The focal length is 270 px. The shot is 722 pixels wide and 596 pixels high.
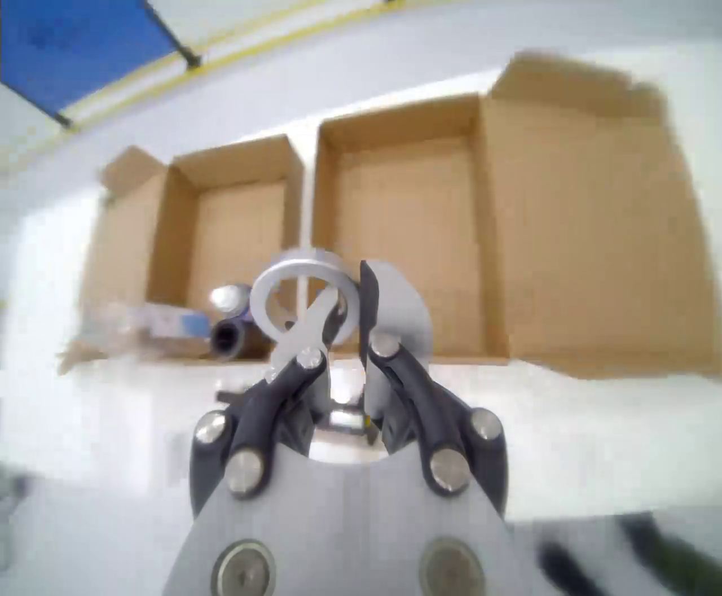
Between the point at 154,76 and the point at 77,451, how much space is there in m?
2.764

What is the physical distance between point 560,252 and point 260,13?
2458 millimetres

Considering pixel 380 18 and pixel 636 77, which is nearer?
pixel 636 77

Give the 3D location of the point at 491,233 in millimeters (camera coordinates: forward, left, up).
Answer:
(307, -153, 60)

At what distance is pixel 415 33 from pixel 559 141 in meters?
1.709

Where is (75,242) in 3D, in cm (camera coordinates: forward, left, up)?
(55.1, 60.3, 9.3)

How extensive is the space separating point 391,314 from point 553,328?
0.244 meters

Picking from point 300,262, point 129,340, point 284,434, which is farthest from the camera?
point 129,340

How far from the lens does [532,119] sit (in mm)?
320

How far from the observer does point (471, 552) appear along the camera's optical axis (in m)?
0.046

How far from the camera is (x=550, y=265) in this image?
27.7cm

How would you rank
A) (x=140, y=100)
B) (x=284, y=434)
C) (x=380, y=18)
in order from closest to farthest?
(x=284, y=434) < (x=380, y=18) < (x=140, y=100)

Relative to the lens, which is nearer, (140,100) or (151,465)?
(151,465)

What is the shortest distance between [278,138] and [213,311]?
278mm

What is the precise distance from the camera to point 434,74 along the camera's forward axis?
1378mm

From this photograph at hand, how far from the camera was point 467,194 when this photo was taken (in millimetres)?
369

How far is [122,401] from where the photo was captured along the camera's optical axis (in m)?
0.437

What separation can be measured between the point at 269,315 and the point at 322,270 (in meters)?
0.038

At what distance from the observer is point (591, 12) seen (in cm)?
122.9

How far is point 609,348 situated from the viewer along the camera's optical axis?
0.259 m

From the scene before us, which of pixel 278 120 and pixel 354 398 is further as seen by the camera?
pixel 278 120

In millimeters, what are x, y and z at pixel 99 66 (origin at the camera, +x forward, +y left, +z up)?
(1918, 2014, 1724)

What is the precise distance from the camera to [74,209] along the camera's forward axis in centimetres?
57.7
